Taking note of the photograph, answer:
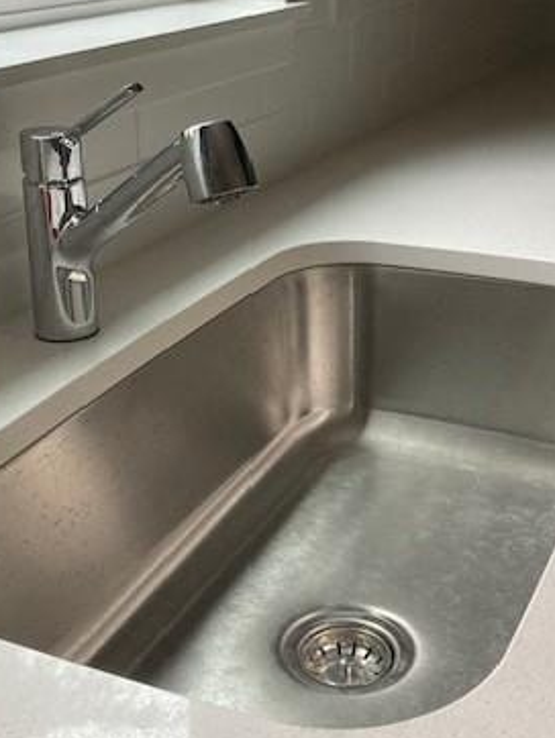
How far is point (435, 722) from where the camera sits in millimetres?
512

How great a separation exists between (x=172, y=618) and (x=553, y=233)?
0.59m

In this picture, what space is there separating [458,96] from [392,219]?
850 millimetres

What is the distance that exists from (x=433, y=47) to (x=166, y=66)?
90cm

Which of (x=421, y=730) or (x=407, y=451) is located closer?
(x=421, y=730)

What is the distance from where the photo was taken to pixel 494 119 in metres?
1.80

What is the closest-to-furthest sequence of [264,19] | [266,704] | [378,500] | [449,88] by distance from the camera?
[266,704] < [378,500] < [264,19] < [449,88]

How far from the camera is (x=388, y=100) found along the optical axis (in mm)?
1741

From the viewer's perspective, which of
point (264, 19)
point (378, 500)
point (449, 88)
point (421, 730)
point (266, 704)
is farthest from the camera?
point (449, 88)

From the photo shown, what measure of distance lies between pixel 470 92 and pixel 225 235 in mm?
1005

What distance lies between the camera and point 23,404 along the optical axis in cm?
84

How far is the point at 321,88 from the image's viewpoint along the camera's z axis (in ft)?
4.94

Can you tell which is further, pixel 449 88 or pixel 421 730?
pixel 449 88

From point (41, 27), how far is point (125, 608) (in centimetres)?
62

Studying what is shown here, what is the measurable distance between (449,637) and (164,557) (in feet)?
0.83

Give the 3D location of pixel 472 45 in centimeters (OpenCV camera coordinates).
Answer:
(38, -63, 211)

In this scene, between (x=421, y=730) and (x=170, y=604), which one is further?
(x=170, y=604)

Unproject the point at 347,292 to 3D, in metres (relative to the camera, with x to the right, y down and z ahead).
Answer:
(0.08, -0.08, 1.19)

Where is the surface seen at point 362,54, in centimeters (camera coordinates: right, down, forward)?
(13, -47, 162)

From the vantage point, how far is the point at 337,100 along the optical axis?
156 centimetres

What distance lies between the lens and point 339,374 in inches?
48.0

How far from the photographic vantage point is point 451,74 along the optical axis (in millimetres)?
2012

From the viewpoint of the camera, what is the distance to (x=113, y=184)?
109 cm
